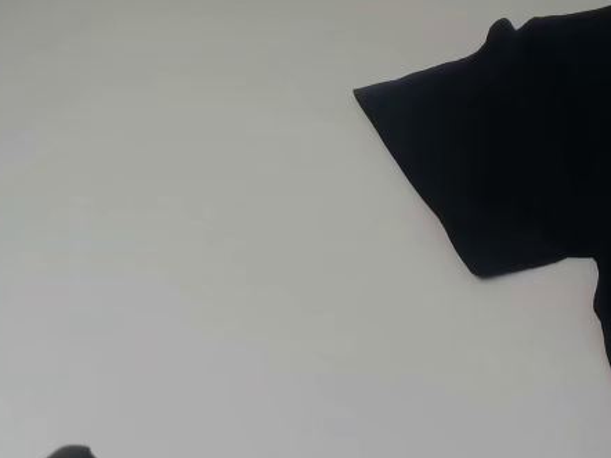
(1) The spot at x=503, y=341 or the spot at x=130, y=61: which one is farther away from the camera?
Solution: spot at x=130, y=61
